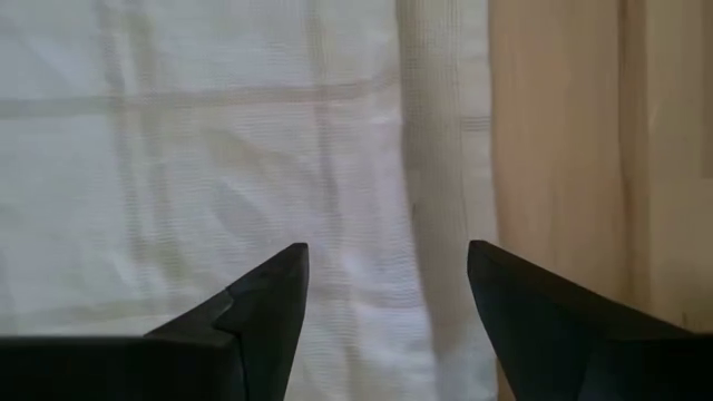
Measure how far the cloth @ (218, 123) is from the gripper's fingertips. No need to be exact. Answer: about 9 centimetres
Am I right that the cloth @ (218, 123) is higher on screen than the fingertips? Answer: yes
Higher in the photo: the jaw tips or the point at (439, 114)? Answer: the point at (439, 114)
